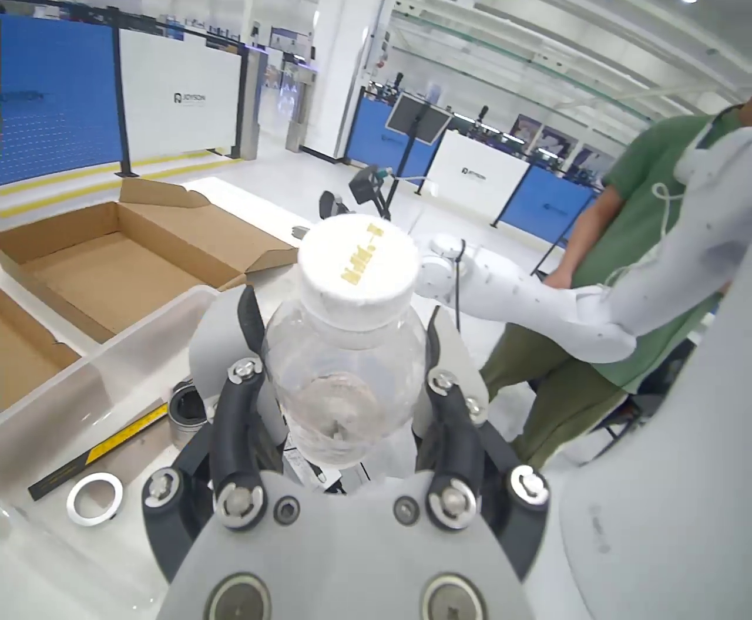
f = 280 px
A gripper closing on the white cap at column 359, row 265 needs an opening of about 33 mm.
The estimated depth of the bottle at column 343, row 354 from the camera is 91 mm.
